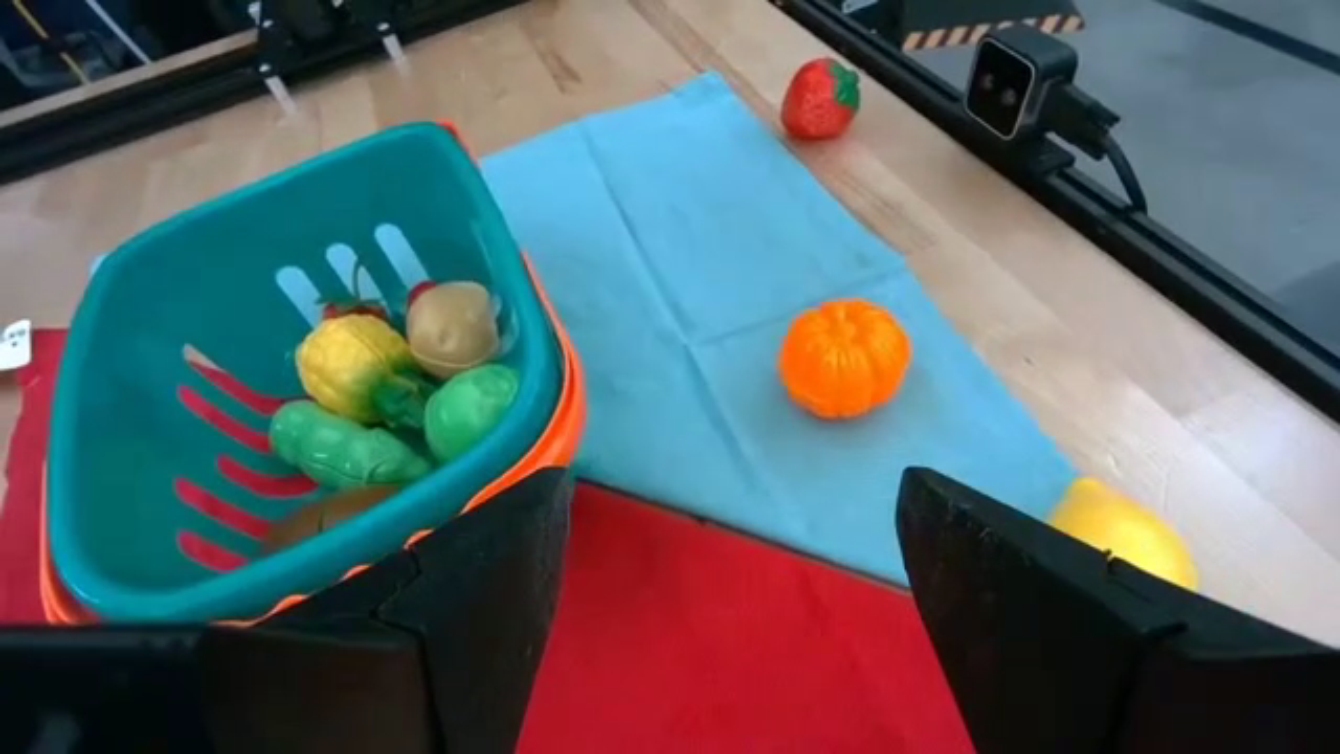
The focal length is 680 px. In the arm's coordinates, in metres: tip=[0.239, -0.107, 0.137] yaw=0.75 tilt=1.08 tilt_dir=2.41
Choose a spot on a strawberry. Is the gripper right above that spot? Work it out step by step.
Strawberry: pixel (819, 99)
Spot straight below the gripper: (785, 740)
Gap right in the image ≈ 0.055 m
Gap up in the image ≈ 0.327 m
Image right, in the arm's axes = (cos(yaw), sin(yaw)) = (cos(0.75), sin(0.75)) = (0.732, 0.682)
Image up, in the arm's axes = (-sin(yaw), cos(yaw)) = (-0.682, 0.732)
Move = gap right · image right + gap up · image up = 0.055 · (0.732, 0.682) + 0.327 · (-0.682, 0.732) = (-0.183, 0.277) m
Goal = tip + move = (0.239, -0.107) + (-0.183, 0.277) = (0.056, 0.170) m
Length of the move = √((-0.183)² + 0.277²) = 0.332 m
Lined up (within 0.02 m)? 0.332 ≥ 0.02, so no
